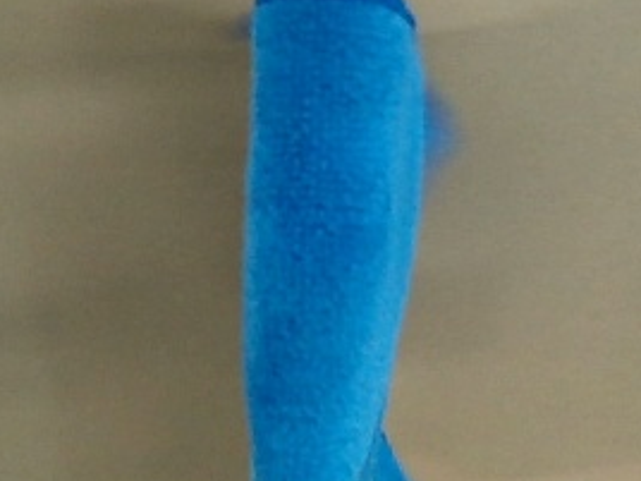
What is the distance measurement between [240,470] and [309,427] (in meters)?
0.17

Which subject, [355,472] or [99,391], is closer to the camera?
[355,472]

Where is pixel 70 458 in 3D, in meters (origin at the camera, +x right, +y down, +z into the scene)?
(-0.079, 0.069, 0.301)

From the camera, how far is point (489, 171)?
26.4 cm

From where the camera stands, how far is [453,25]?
250mm

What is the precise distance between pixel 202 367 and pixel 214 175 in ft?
0.20

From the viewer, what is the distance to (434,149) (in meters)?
0.26

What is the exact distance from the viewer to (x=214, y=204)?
269 mm

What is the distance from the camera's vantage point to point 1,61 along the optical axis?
256mm

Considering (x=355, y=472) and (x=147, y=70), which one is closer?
(x=355, y=472)

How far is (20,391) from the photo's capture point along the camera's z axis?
11.52 inches

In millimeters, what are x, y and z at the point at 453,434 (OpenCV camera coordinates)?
(43, 61, 295)

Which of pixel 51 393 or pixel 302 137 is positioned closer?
pixel 302 137

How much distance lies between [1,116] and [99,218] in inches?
1.55

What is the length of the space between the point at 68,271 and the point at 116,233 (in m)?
0.02

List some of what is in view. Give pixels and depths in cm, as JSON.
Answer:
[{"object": "towel", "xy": [328, 278], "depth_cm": 14.5}]

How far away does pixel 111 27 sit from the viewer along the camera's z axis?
25.2 centimetres

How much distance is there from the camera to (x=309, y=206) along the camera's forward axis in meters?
0.15
